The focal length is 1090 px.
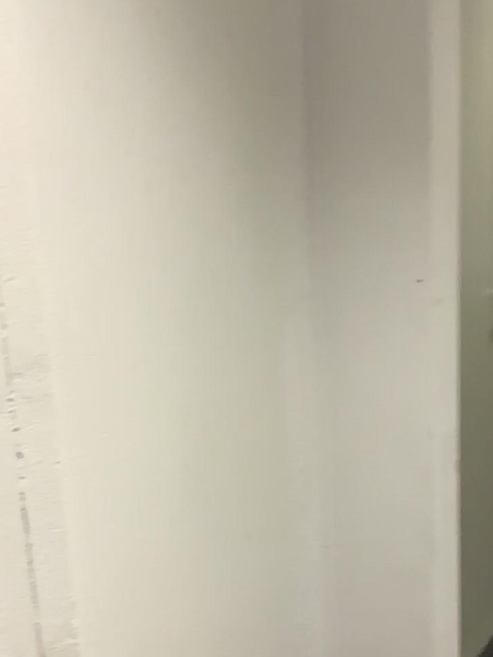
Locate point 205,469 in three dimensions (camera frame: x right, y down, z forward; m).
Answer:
(-0.07, 0.26, 2.01)

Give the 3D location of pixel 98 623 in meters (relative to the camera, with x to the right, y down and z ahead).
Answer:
(-0.24, 0.47, 1.73)

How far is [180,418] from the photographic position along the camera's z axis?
6.30 feet

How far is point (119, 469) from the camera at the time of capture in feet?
5.78

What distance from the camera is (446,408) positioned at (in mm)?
2214

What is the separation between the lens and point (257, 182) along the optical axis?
208cm

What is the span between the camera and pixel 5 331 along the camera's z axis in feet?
4.84

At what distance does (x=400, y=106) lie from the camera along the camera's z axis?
2051 mm

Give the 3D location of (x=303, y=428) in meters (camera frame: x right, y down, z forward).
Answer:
(0.12, 0.21, 2.28)

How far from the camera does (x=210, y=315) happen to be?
1.98m

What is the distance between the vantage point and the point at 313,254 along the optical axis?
222cm

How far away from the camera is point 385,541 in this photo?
7.47 feet
